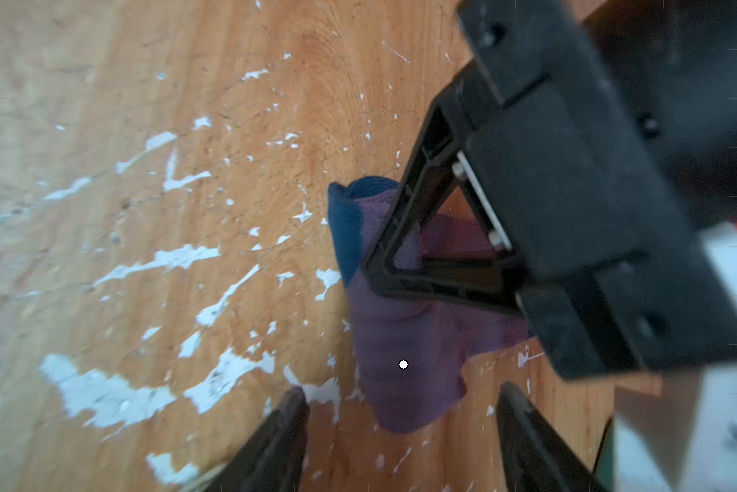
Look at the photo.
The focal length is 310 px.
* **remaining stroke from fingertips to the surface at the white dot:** 0.031 metres
